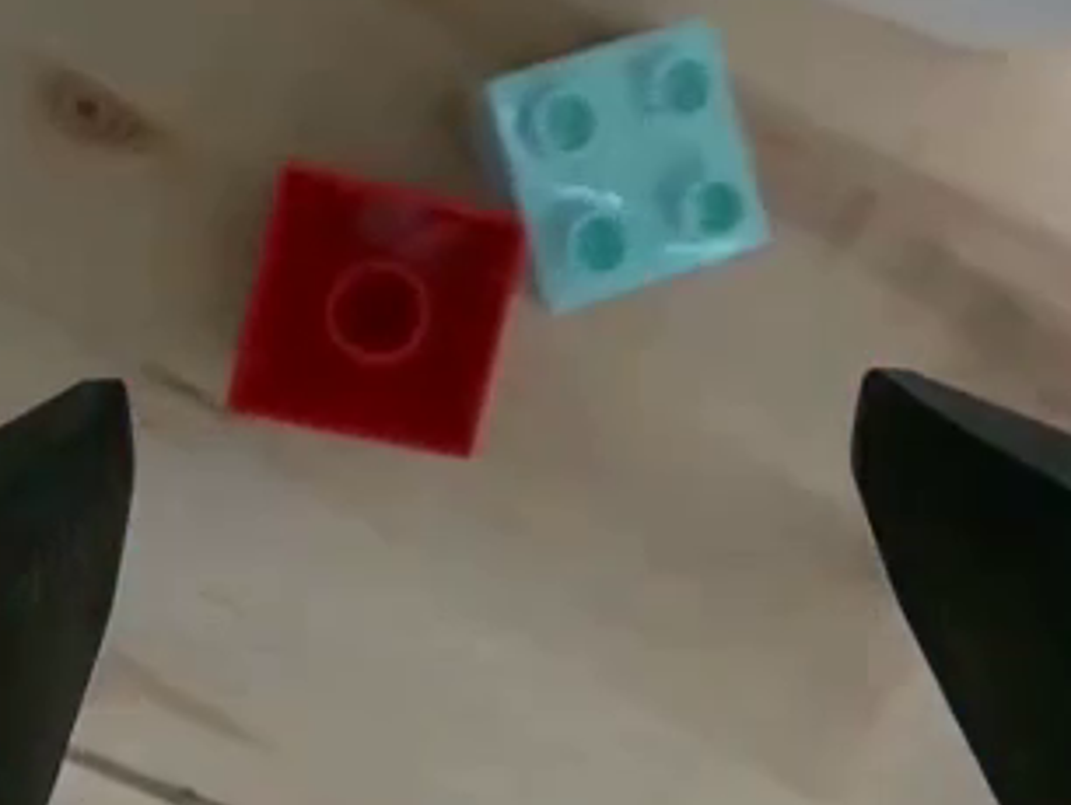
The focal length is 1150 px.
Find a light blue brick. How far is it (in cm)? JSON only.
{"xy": [617, 145], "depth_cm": 14.9}
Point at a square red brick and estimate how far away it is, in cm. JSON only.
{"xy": [393, 264], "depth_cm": 14.5}
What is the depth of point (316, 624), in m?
0.17
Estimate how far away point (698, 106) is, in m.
0.15
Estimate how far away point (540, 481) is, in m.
0.17
